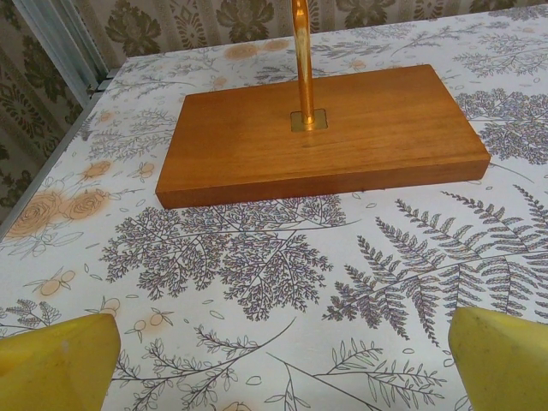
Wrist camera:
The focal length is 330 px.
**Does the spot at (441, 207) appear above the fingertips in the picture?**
Yes.

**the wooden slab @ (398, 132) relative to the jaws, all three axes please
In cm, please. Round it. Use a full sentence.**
The displacement from the fingertips to the wooden slab in the end-effector frame is 8 centimeters right, 2 centimeters up and 16 centimeters forward.

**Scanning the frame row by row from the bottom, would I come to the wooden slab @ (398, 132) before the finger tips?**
No.

